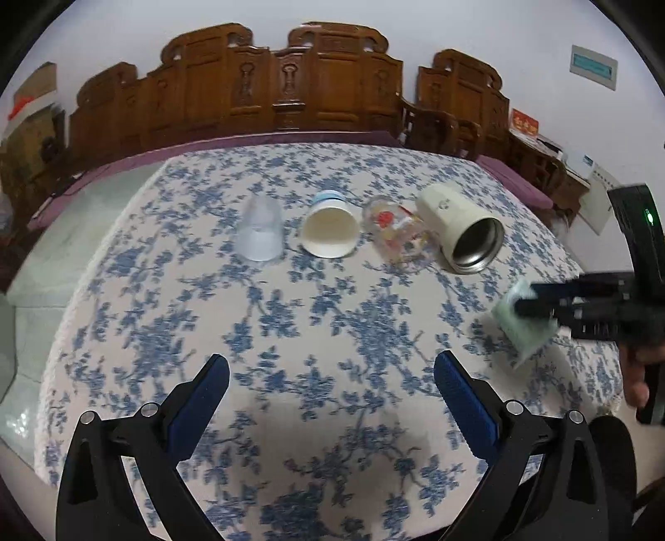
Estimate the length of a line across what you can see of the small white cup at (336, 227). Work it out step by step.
Actual size ≈ 7.0 cm
Edges: (306, 214), (359, 238)
Size in pixels = √((359 − 306)² + (238 − 214)²) = 58 px
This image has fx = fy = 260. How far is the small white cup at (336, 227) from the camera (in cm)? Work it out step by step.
Distance = focal length × actual size / size in pixels = 260 × 7.0 / 58 = 31.4 cm
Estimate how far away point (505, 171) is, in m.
1.051
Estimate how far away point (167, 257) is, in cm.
30.2
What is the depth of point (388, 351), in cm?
24.0
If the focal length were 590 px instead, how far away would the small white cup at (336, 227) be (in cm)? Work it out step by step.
Distance = focal length × actual size / size in pixels = 590 × 7.0 / 58 = 71.2 cm
